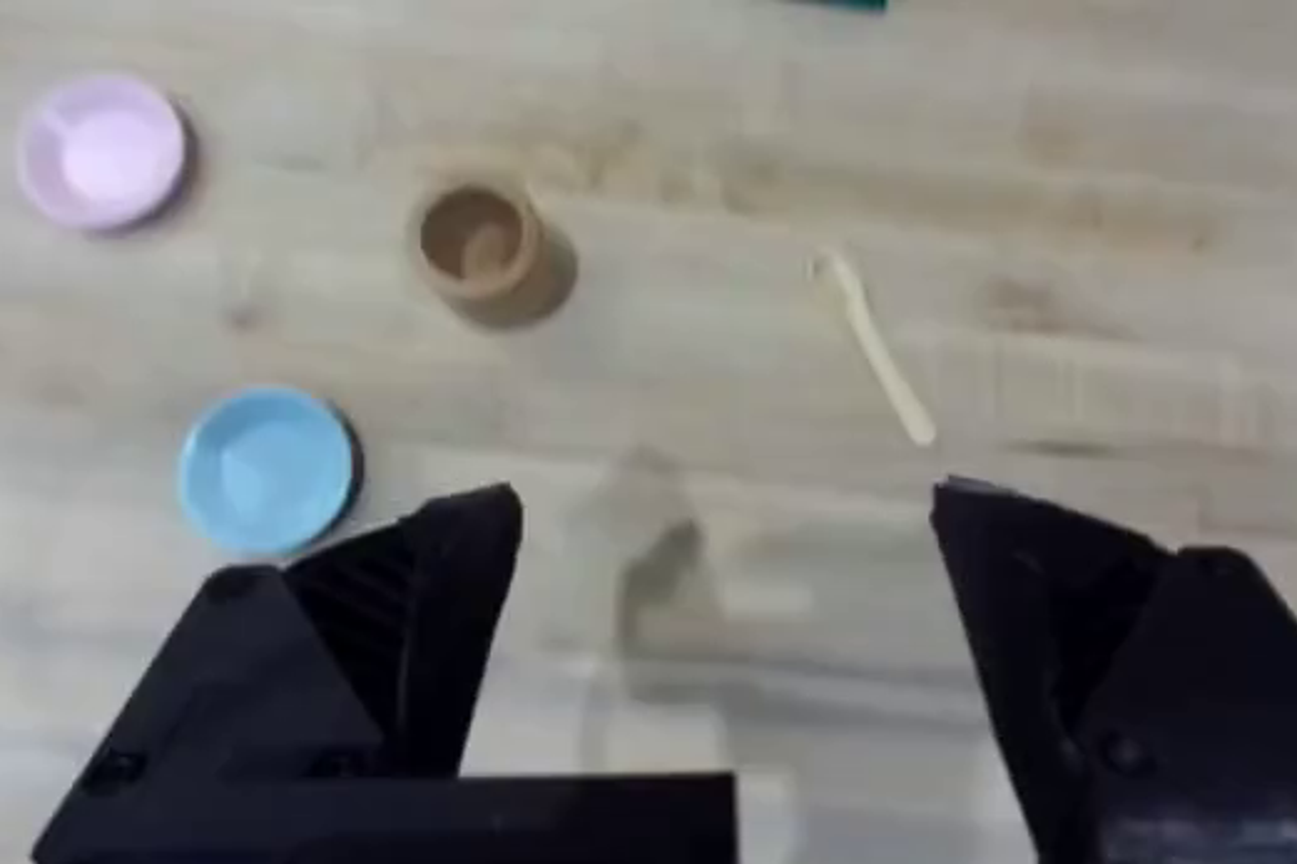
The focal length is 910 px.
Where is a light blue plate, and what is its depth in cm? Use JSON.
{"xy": [267, 466], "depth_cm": 42.8}
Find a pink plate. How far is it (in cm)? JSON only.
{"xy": [103, 150], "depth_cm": 44.8}
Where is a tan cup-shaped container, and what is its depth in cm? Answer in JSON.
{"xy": [479, 242], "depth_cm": 43.7}
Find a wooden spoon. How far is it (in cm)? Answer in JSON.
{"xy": [875, 349], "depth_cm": 44.7}
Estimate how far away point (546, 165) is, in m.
0.460
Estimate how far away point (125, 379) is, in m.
0.436
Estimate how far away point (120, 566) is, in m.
0.423
